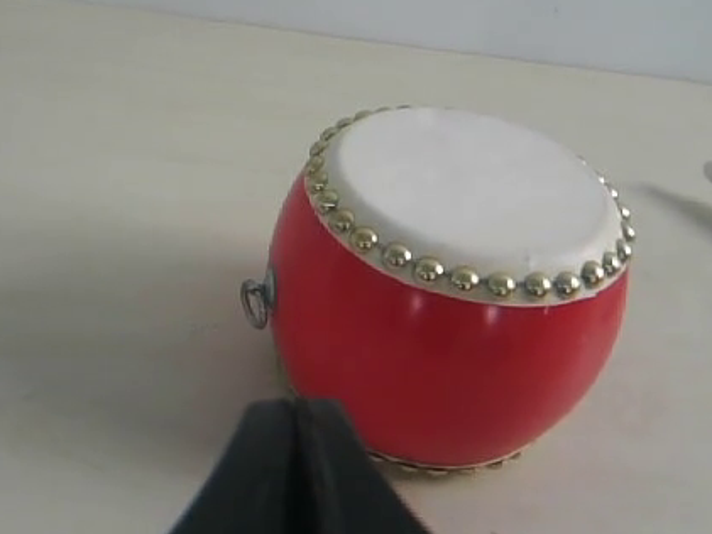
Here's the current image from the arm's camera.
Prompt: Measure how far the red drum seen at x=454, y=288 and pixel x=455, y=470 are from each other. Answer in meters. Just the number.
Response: 0.099

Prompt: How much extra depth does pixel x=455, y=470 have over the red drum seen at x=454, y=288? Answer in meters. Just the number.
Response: 0.066

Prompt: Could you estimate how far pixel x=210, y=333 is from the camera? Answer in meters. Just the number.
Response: 0.372

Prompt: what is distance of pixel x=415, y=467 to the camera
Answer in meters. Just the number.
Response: 0.326

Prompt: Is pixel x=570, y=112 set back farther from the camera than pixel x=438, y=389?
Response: yes

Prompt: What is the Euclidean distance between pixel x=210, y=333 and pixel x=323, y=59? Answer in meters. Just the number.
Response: 0.316

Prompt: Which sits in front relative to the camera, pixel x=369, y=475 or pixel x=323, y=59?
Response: pixel x=369, y=475

